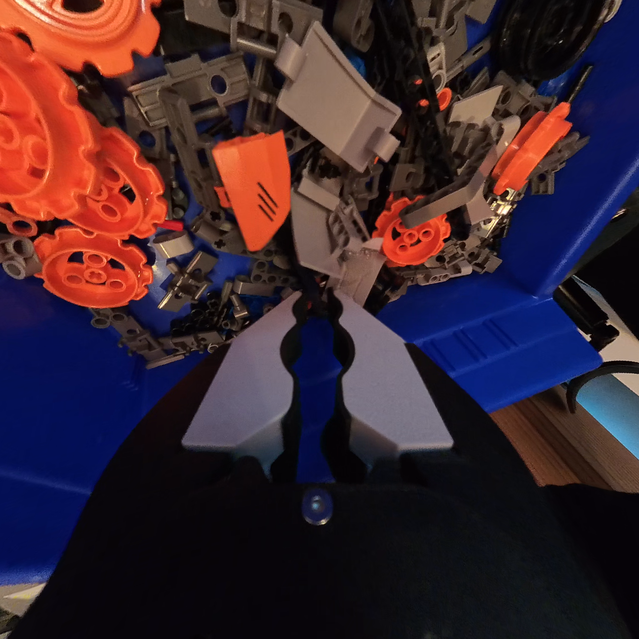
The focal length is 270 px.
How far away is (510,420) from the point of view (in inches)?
14.87

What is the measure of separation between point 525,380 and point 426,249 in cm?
9.8

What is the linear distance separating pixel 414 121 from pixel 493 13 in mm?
50

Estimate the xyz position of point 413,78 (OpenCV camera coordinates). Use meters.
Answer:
(0.035, -0.088, 0.098)

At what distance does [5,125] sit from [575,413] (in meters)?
0.600

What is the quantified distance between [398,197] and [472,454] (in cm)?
12.0

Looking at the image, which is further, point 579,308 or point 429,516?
point 579,308

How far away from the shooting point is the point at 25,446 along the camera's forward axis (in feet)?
0.298

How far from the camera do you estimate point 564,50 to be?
104 mm

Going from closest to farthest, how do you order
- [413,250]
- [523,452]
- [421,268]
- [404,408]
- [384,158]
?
[404,408]
[384,158]
[413,250]
[421,268]
[523,452]

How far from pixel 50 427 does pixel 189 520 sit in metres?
0.095

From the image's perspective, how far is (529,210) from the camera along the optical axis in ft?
0.566

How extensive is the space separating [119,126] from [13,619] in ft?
19.161

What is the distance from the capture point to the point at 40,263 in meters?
0.102

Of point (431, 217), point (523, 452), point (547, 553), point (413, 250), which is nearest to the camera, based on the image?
point (547, 553)

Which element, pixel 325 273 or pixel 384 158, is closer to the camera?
pixel 384 158

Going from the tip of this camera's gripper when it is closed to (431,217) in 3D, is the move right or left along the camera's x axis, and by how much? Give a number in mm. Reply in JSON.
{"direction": "right", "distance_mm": 51}

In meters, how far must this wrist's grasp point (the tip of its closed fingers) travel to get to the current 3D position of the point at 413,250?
0.059

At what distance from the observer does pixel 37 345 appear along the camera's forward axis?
0.338ft

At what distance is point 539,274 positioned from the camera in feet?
0.592

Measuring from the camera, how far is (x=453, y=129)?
4.61 inches

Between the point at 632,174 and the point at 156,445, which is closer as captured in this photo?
the point at 156,445

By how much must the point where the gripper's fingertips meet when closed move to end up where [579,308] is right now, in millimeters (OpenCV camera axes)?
(302, 2, 159)

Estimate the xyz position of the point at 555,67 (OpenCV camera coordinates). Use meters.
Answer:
(0.092, -0.098, 0.105)

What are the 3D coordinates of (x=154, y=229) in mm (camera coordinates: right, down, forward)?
(-62, -34, 102)

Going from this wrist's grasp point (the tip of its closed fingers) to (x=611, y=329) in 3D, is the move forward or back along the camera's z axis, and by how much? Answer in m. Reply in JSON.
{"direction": "forward", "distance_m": 0.159}

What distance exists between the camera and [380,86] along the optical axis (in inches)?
4.08
